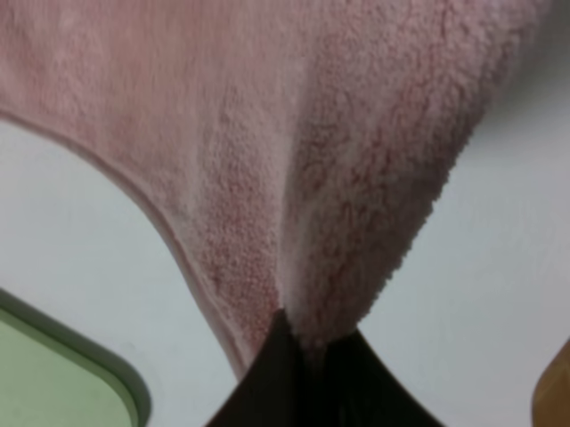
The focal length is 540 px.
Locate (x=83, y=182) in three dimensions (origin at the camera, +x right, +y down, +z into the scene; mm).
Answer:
(-107, -15, 291)

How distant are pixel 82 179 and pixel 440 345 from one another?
0.661ft

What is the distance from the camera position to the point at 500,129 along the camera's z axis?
0.717 feet

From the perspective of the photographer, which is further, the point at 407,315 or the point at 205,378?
the point at 205,378

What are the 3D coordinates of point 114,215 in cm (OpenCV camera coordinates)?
(-9.1, 0.3, 29.3)

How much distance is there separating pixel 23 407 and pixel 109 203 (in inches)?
7.32

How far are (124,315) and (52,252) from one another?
0.181 ft

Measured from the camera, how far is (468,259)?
24.2 cm

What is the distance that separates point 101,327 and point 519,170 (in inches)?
9.68

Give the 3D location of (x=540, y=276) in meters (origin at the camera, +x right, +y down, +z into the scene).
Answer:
(0.110, 0.028, 0.235)

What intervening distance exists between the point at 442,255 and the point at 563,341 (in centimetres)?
6.4

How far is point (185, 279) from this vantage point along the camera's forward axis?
0.294 meters

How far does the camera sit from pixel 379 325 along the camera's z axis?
0.267 meters

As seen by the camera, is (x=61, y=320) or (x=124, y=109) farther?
(x=61, y=320)

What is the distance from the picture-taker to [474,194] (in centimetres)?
23.1

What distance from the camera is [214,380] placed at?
0.315 metres

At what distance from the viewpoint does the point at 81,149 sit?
0.281 m

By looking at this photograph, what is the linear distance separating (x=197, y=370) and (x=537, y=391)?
17.9cm

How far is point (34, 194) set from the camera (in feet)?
1.001

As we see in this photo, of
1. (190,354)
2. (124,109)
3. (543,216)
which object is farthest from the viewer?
(190,354)

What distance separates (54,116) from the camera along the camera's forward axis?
0.910 ft

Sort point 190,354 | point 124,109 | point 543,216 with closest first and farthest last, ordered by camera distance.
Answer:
point 543,216 → point 124,109 → point 190,354

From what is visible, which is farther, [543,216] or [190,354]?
[190,354]
